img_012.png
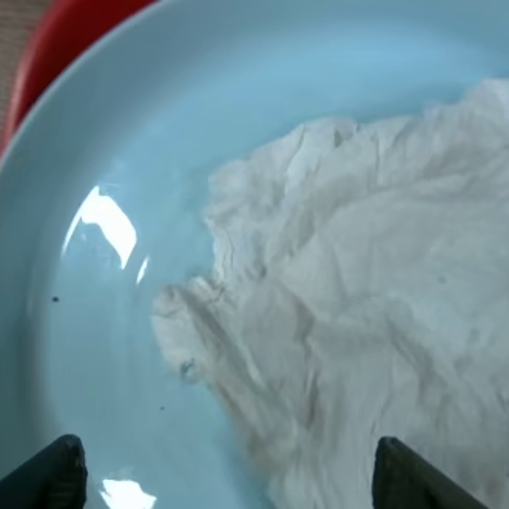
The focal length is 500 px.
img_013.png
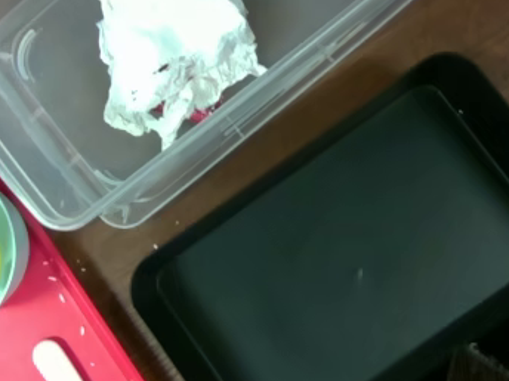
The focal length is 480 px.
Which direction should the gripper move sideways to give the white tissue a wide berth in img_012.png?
left
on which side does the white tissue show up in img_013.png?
left
